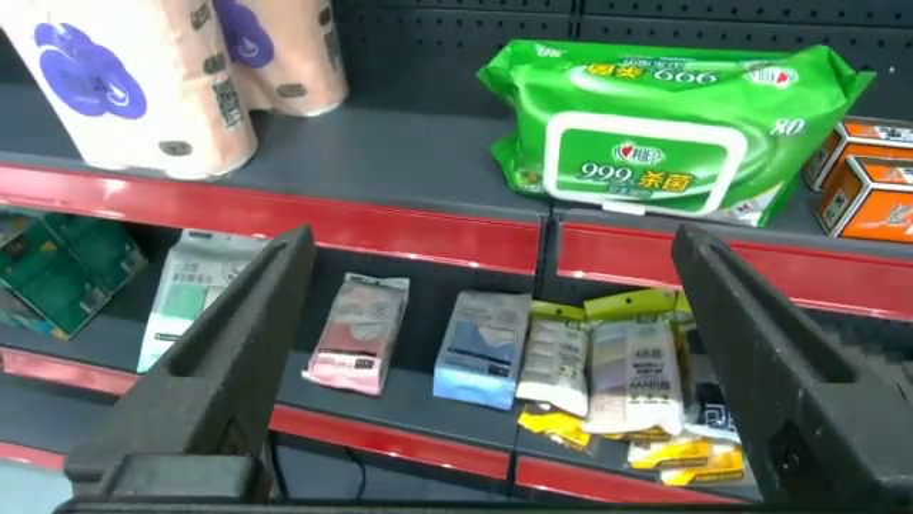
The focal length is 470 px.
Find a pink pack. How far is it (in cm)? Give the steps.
Pixel: (350, 357)
Endpoints: (326, 320), (393, 340)
Apparent size = sqrt((393 - 326)**2 + (340 - 320)**2) = 70 px
True size ~ 11.7 cm
Depth = focal length * true size / apparent size = 470 * 11.7 / 70 = 78.6 cm
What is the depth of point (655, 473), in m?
0.62
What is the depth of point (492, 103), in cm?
48.3
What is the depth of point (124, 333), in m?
0.81
